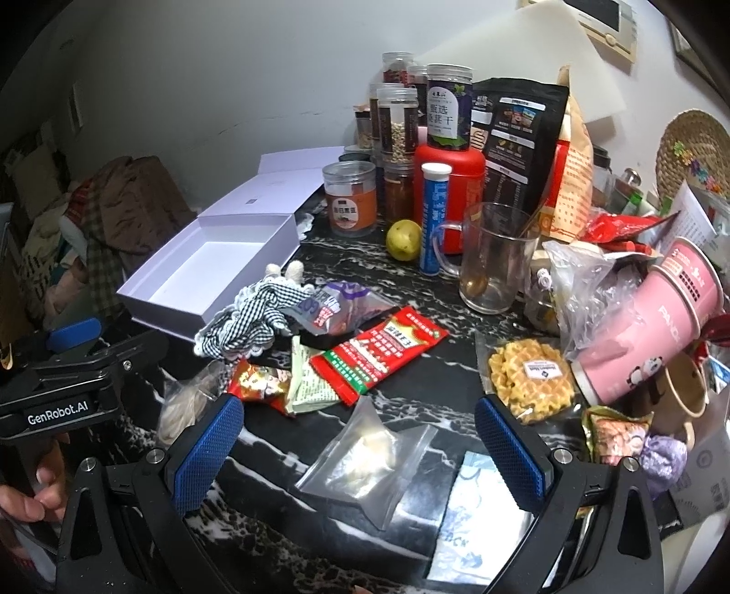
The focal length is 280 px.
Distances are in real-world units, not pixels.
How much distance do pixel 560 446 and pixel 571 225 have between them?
0.241 m

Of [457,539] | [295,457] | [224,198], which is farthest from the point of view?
[224,198]

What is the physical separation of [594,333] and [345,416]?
0.790ft

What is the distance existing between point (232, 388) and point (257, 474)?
0.078 metres

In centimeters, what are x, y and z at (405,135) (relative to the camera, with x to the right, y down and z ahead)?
(6.4, -25.1, 34.0)

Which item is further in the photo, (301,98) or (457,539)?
(301,98)

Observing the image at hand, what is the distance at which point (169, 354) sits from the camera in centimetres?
29.5

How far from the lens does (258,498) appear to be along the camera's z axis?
0.600 ft

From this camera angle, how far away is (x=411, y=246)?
35.8 cm

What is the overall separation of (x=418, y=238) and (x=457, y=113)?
0.176 m

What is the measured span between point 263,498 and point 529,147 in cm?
45.8

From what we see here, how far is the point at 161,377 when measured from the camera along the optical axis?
27.1 cm

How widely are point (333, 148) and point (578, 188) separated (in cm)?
49.0

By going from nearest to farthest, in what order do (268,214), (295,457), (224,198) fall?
(295,457) → (268,214) → (224,198)

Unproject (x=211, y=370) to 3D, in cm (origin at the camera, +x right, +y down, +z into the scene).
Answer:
(-13.2, 5.2, 22.3)

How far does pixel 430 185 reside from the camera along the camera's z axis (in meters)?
0.281

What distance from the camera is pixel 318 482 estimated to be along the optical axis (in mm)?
170

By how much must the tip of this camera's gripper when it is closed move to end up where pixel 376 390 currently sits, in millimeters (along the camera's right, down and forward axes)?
(14, 36, 125)

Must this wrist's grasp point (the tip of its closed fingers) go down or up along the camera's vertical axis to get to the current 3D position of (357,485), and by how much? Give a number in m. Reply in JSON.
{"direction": "down", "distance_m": 0.082}

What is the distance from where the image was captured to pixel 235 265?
0.416 metres

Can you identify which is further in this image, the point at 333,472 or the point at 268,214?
the point at 268,214

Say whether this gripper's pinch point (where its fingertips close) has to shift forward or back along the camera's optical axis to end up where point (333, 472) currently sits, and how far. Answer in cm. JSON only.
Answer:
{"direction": "forward", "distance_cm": 4.4}

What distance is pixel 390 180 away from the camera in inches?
15.58

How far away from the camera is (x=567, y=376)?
20.8 centimetres

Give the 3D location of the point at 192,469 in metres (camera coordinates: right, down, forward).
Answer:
(-0.052, 0.049, 0.066)

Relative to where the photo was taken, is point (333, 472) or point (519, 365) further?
point (519, 365)

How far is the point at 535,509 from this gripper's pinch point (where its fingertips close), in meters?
0.092
